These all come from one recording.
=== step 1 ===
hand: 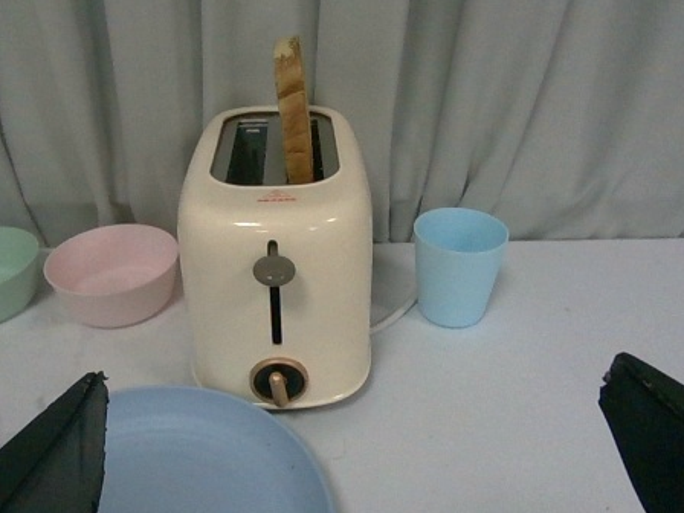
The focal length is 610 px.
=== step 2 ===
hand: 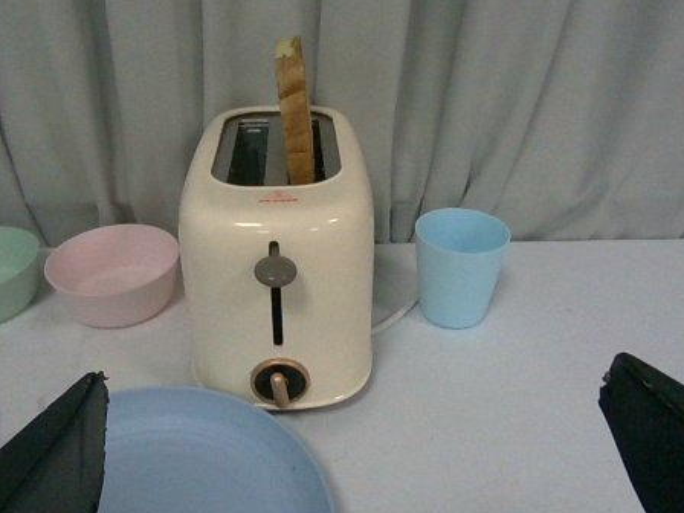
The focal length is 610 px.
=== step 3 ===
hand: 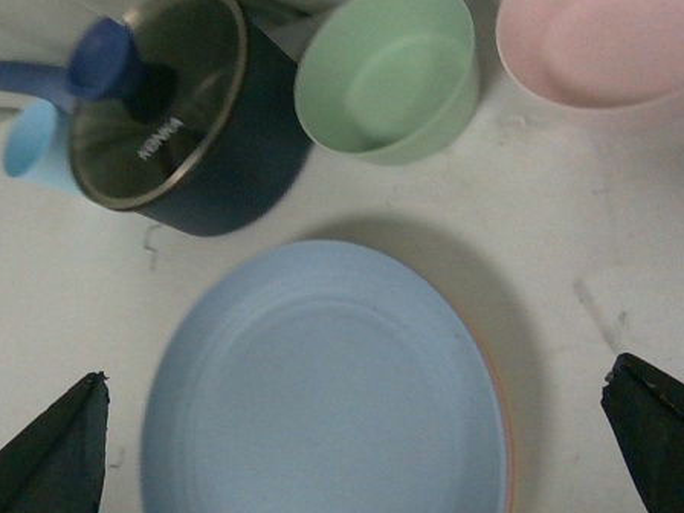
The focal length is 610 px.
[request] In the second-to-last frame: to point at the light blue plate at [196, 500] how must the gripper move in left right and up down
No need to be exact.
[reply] The planar move that aligns the end effector with the light blue plate at [196, 500] is 61 millimeters to the left and 258 millimeters down.
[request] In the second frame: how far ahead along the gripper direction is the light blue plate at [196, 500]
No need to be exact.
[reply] The along-axis distance from the fingertips to the light blue plate at [196, 500] works out to 168 millimeters.
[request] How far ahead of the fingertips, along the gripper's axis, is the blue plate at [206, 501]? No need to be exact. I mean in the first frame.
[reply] Projected onto the approach axis, the distance from the fingertips to the blue plate at [206, 501] comes to 167 millimeters.
